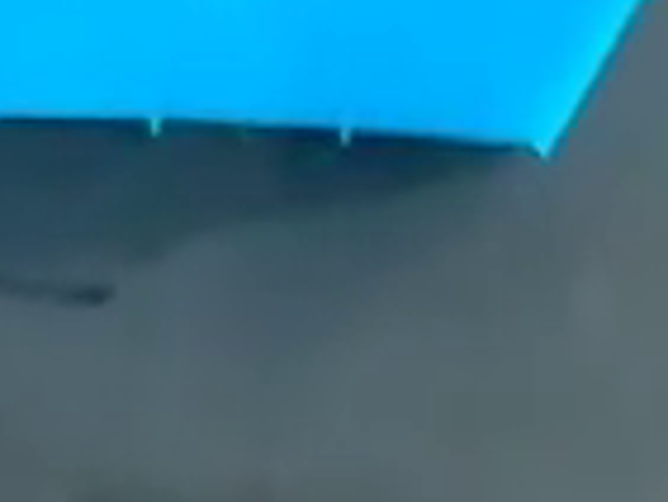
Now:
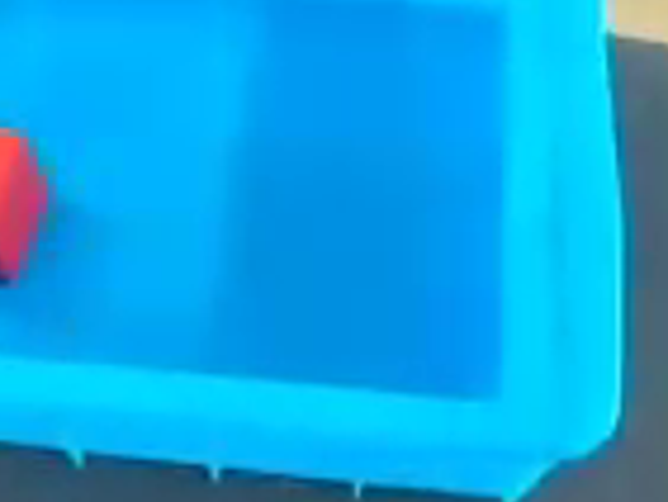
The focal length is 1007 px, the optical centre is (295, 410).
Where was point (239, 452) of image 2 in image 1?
[184, 87]
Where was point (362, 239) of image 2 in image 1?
out of view
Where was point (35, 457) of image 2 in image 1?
out of view
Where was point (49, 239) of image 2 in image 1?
out of view
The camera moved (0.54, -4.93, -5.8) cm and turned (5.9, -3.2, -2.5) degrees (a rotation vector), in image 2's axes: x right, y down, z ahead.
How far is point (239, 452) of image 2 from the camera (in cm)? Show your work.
Same point in image 1: (184, 87)
Lens distortion: too large to triangulate
Estimated depth: about 21.8 cm
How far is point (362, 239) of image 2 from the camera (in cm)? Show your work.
Same point in image 1: out of view, so can't triangulate
Estimated depth: about 25.7 cm
